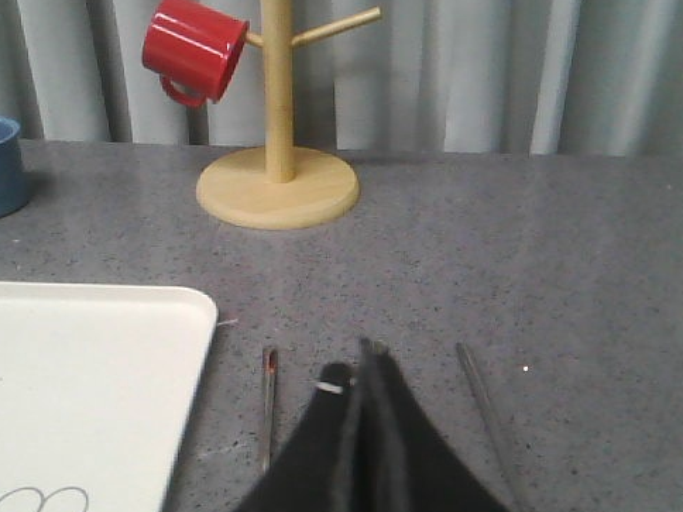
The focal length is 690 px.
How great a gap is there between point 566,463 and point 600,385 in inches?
2.77

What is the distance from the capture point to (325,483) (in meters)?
0.079

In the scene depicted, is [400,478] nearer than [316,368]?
Yes

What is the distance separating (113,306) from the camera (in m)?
0.486

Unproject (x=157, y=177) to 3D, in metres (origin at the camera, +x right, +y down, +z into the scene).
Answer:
(-0.174, -0.075, 0.656)

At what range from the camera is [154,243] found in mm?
560

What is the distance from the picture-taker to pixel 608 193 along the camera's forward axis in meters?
0.651

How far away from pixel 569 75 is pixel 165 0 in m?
0.392

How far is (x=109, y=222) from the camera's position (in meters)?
0.585

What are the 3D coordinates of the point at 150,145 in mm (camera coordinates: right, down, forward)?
(-196, -113, 713)

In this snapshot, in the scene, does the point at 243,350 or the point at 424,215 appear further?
the point at 424,215

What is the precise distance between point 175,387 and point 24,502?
0.099m

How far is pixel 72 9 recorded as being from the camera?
0.684 meters

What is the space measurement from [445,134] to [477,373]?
1.114 feet

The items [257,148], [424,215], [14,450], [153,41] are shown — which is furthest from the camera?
[257,148]

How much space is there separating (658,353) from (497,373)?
11.2cm

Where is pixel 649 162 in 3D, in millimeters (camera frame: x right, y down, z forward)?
(317, -96, 711)

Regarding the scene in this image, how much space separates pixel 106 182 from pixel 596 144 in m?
0.496

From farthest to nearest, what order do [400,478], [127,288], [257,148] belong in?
[257,148], [127,288], [400,478]

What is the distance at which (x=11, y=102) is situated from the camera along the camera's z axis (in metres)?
0.744

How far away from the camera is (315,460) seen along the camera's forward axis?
8.3 cm

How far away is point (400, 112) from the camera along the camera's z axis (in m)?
0.714

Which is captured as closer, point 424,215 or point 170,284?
point 170,284
